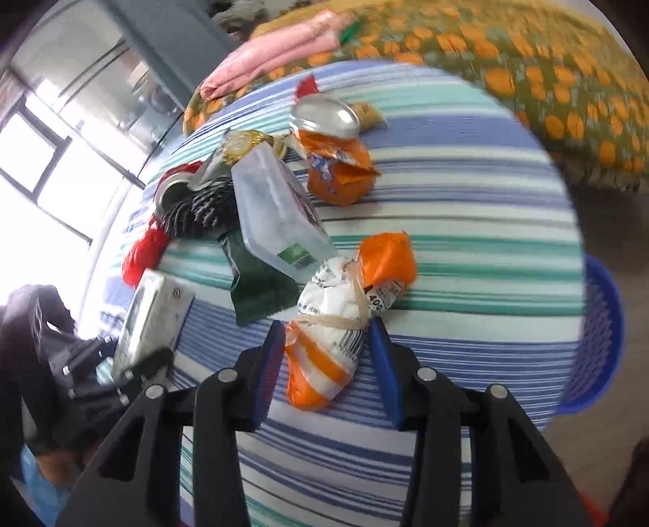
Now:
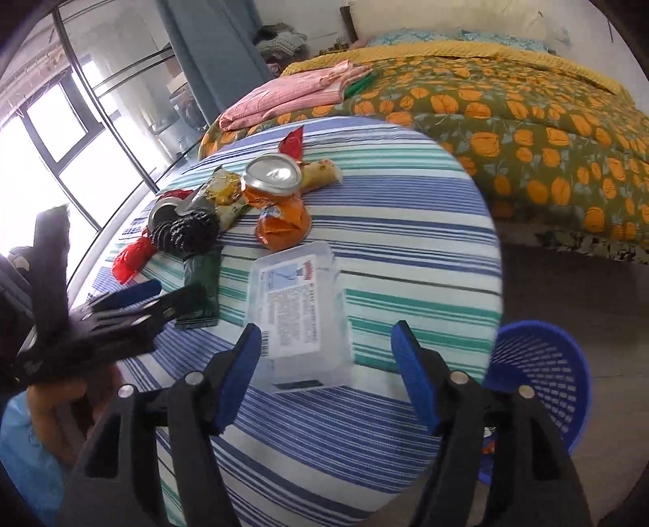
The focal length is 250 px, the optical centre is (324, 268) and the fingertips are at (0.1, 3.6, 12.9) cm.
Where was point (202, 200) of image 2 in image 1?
[220, 167]
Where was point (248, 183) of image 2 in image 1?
[303, 128]
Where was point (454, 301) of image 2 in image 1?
[539, 235]
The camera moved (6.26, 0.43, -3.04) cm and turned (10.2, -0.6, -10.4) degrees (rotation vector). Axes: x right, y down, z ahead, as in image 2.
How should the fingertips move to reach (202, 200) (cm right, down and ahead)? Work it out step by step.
Same point in image 1: (220, 167)
Lens distortion: too large to triangulate
Depth by eye ≈ 27.0 cm
Right of the camera ≈ -14.8 cm
Down from the camera ≈ -8.3 cm
From the fingertips = (right, down, depth) - fingertips = (-14.8, -8.3, 27.0) - (0.1, 3.6, 12.9) = (-14.9, -11.9, 14.1) cm
Is that point where the fingertips would close? no
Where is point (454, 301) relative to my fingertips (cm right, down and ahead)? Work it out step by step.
Same point in image 1: (539, 235)
Lens distortion: too large to triangulate
Depth by eye ≈ 14.3 cm
Right of the camera ≈ 8.3 cm
Down from the camera ≈ 2.1 cm
From the fingertips = (right, down, depth) - fingertips = (8.3, 2.1, 14.3) - (0.1, 3.6, 12.9) = (8.2, -1.5, 1.4) cm
Is that point where the fingertips would close? no
